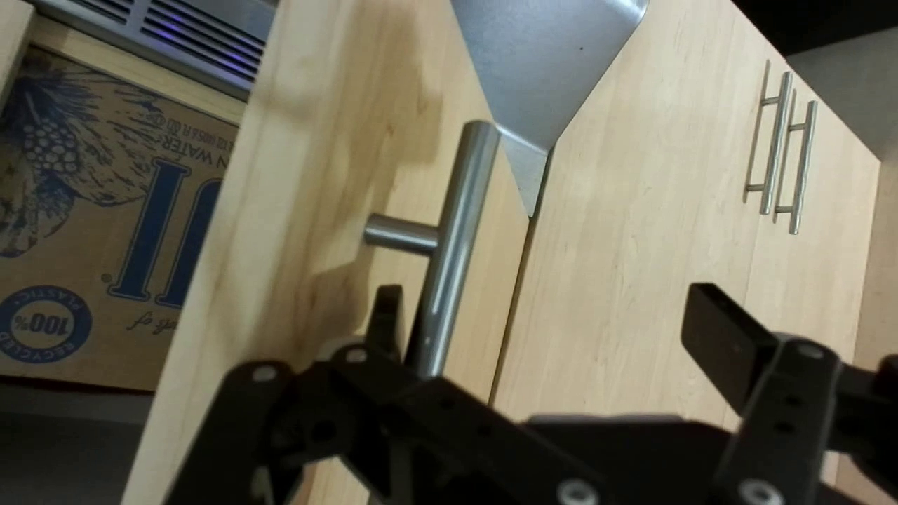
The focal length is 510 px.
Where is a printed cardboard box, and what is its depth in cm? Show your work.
Position in the image: (140, 203)
Edge pixels: (39, 379), (131, 83)
Apparent span = √((131 − 39)² + (379 − 83)²) = 310 px
Actual span ≈ 17.9 cm
Depth = focal length × actual span ÷ apparent span = 510 × 17.9 ÷ 310 = 29.4 cm
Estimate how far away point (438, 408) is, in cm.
9.1
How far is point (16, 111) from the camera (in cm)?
27.8
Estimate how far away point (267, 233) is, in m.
0.132
